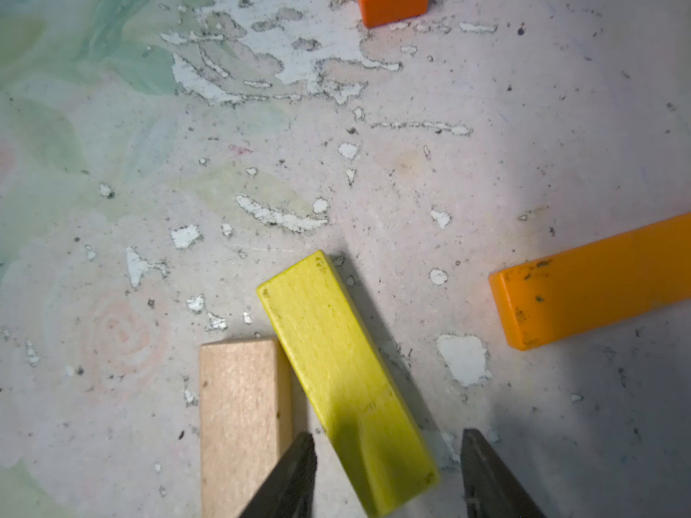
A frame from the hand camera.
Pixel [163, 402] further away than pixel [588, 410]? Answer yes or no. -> yes
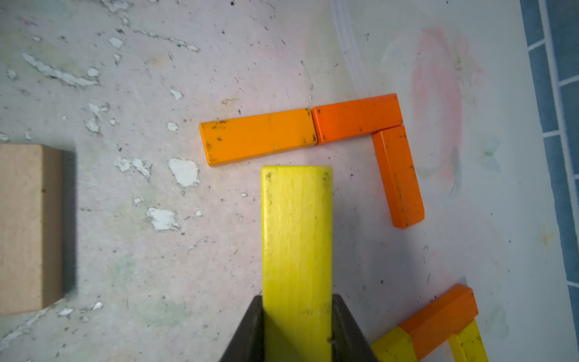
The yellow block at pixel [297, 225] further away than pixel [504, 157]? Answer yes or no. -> no
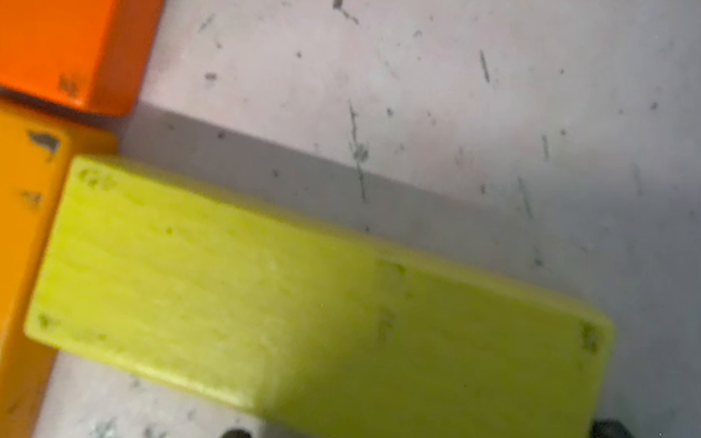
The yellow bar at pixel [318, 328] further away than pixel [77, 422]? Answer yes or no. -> no
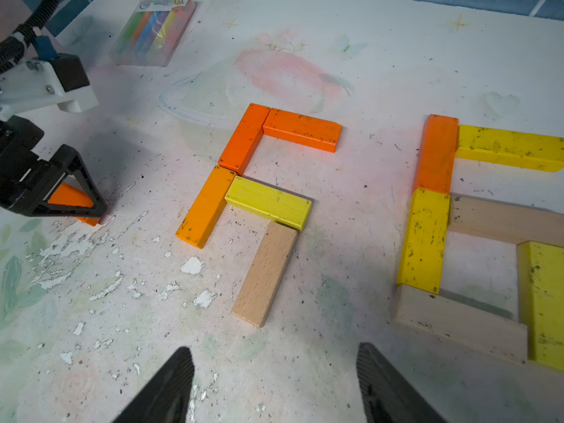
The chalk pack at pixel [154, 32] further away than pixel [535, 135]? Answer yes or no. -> yes
